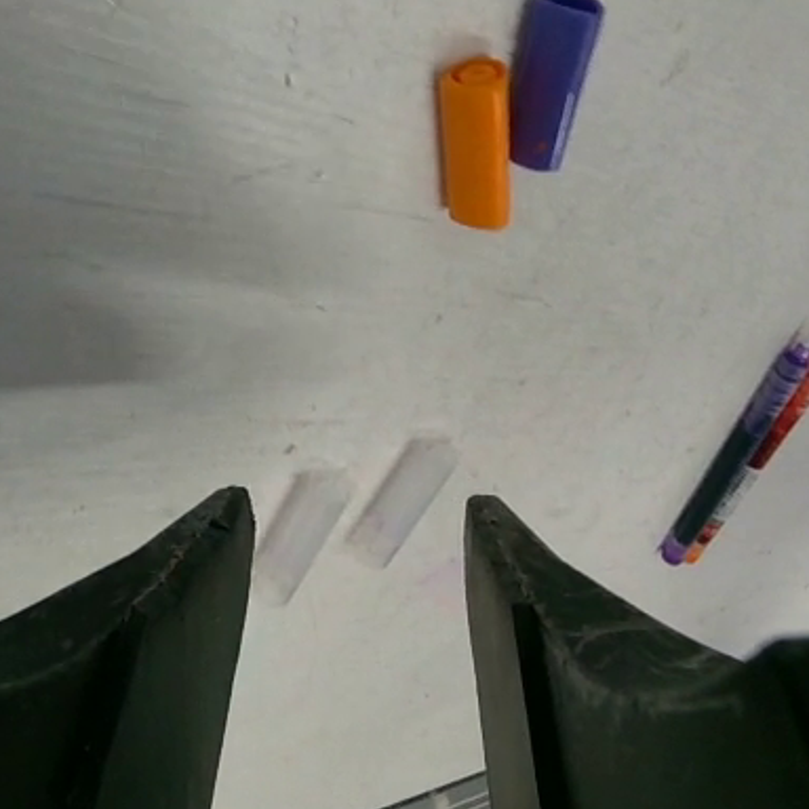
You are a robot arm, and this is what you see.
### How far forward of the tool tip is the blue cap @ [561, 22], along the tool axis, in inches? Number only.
2.5

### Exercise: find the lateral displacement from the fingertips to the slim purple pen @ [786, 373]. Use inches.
5.7 to the right

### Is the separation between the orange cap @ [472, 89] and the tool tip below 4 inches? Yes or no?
Yes.

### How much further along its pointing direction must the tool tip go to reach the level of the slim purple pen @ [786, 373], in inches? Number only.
4.5

